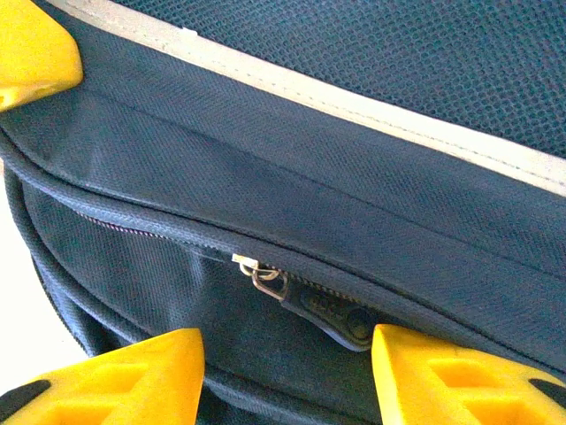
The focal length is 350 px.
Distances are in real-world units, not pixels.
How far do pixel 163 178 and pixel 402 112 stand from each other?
0.06m

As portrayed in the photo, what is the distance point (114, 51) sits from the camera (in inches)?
3.60

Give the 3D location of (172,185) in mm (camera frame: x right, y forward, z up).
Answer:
(-27, 83, 6)

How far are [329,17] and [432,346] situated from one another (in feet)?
0.25

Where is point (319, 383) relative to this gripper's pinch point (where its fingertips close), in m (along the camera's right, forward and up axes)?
(0.009, 0.005, -0.014)

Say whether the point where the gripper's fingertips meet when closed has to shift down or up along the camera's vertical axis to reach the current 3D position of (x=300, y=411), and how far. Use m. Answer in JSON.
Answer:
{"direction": "down", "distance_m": 0.020}

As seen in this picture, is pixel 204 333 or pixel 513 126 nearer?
pixel 513 126

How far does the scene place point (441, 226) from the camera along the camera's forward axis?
84mm

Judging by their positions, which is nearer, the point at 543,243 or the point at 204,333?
the point at 543,243

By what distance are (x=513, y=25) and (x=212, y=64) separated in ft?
0.21

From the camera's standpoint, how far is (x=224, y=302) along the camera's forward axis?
0.11 meters

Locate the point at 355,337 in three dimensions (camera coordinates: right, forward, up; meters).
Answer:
(0.018, 0.087, -0.032)

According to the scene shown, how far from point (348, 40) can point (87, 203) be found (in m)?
0.07

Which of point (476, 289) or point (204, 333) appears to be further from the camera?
point (204, 333)

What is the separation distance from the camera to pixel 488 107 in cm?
7.2

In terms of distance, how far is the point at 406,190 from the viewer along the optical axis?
82 mm

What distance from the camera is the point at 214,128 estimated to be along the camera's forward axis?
8.9cm

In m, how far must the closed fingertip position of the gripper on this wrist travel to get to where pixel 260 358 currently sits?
0.01

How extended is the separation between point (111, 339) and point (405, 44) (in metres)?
0.13

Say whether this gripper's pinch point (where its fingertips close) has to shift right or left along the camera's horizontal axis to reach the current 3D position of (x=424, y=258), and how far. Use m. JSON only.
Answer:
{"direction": "right", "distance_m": 0.032}

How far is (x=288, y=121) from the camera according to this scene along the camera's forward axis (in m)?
0.08

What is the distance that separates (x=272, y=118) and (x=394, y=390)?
69mm

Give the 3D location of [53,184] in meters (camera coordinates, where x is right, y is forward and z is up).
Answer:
(-0.053, 0.078, 0.006)

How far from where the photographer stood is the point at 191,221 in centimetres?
7.9

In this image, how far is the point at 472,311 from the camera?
0.251 ft
